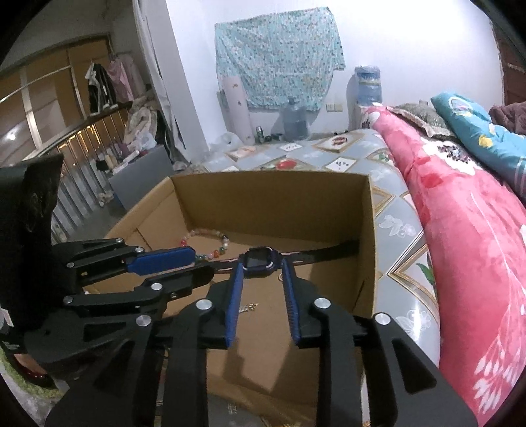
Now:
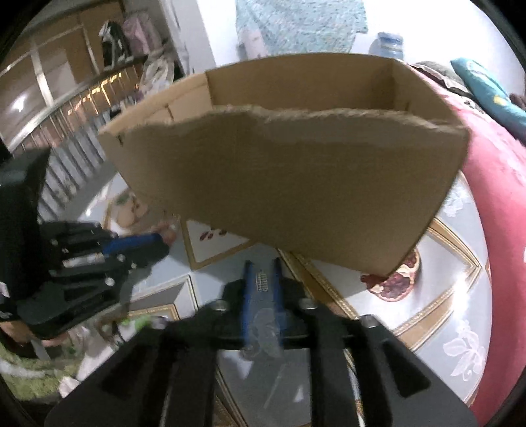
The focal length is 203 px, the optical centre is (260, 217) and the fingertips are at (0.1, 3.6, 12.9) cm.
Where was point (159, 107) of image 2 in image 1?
[129, 232]
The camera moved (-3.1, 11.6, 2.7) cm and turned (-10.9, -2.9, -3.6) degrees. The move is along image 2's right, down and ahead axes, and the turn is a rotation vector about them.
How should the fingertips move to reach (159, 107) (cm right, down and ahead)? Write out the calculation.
In image 1: (129, 232)
Lens distortion: too large to triangulate
Depth by eye ≈ 22.5 cm
Right of the camera ≈ -14.0 cm
Down from the camera ≈ -15.2 cm
Offset = (right, down, depth) - fingertips = (-14.0, -15.2, 22.5) - (0.1, 3.6, 12.9) = (-14.1, -18.8, 9.6) cm
Between the fingers? no
